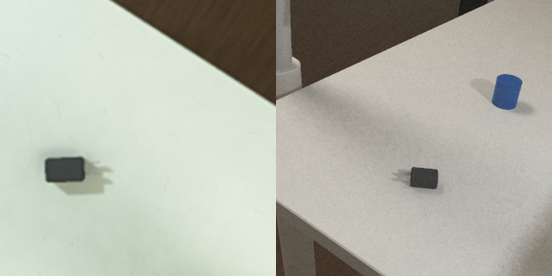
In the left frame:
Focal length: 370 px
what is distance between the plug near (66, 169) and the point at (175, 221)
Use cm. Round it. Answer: 13 centimetres
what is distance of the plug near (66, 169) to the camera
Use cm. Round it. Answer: 37 centimetres
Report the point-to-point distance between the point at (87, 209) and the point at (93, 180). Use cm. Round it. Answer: 3 centimetres
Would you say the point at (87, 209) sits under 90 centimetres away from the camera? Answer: yes
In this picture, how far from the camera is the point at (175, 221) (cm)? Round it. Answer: 41 centimetres
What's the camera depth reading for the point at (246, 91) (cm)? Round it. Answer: 42 centimetres
